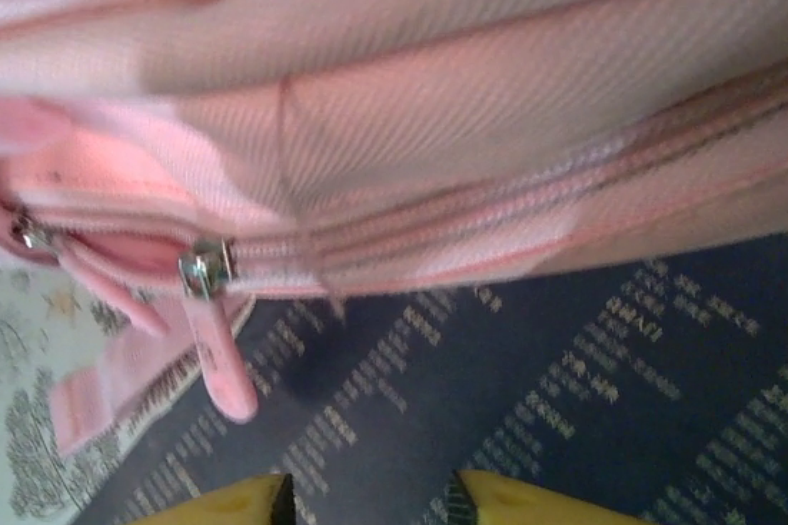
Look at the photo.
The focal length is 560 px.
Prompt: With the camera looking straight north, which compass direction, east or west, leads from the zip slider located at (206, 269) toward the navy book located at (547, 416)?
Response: east

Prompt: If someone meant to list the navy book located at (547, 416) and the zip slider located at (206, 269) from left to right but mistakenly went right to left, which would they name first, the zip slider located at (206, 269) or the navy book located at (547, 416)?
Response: the navy book

